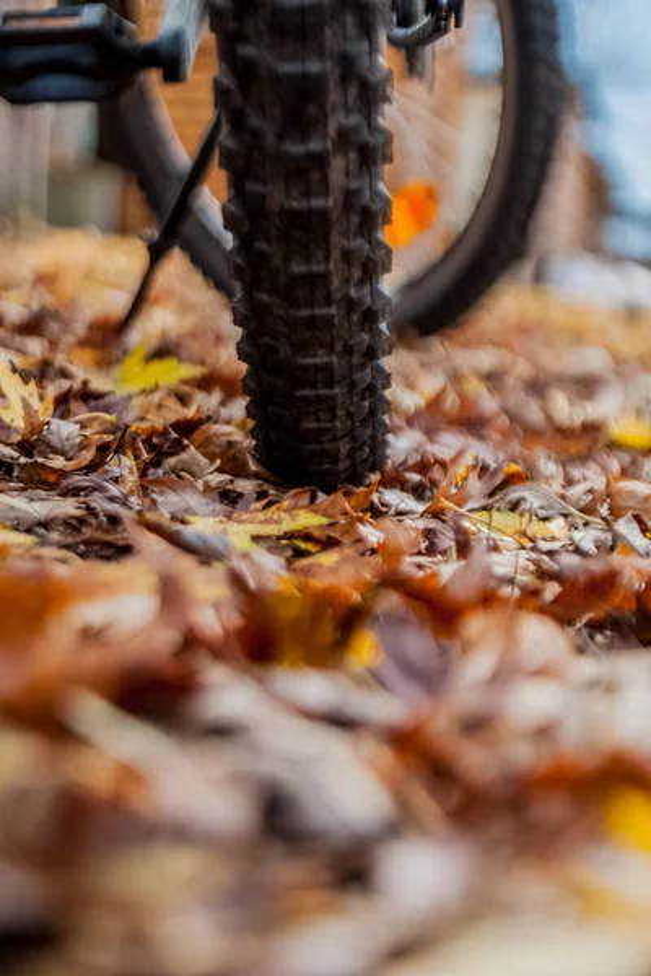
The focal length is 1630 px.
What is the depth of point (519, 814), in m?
0.716
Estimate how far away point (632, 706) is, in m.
0.770
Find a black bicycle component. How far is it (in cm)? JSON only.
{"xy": [174, 218], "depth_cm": 129.8}
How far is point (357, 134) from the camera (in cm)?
94.9
